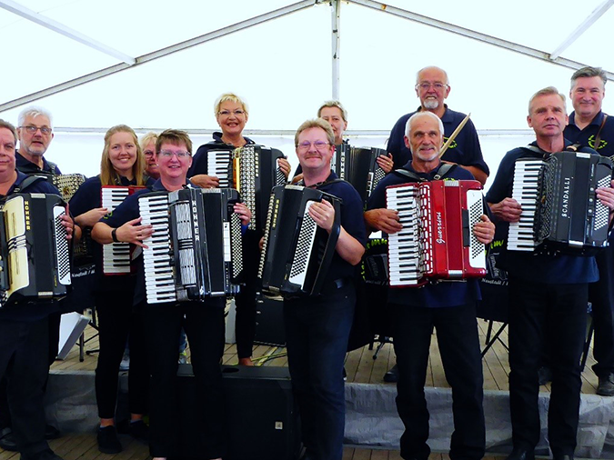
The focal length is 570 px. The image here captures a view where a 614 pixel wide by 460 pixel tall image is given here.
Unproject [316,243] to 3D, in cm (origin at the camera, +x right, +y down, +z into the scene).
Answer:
(5, 7, 294)

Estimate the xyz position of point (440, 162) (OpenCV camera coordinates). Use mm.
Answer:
(772, -391, 3280)

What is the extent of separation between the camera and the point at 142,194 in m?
3.16

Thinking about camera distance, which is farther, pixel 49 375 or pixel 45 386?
pixel 49 375

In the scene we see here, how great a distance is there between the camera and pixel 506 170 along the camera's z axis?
3384 millimetres

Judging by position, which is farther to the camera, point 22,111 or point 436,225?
point 22,111

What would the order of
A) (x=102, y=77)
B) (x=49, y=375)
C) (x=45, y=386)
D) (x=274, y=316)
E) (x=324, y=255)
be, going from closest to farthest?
(x=324, y=255) < (x=45, y=386) < (x=49, y=375) < (x=274, y=316) < (x=102, y=77)

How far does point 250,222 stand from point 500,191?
153cm

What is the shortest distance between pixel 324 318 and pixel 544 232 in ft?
4.22

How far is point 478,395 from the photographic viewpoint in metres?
3.17

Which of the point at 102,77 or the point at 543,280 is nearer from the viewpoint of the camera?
the point at 543,280

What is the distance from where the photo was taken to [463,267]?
295 centimetres

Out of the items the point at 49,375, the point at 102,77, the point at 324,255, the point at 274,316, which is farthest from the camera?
the point at 102,77

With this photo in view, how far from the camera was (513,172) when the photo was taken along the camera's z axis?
3339 mm

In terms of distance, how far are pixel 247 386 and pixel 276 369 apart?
0.85 ft

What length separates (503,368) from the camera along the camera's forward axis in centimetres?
458

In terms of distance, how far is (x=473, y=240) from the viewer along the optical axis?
297 centimetres

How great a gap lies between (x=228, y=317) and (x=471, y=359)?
3016mm

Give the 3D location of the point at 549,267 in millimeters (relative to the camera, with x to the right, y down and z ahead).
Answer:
(1376, 214, 3226)

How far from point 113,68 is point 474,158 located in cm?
729

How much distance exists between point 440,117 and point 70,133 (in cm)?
799

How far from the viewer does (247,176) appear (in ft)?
11.8

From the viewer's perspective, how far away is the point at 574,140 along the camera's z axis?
3.77 meters
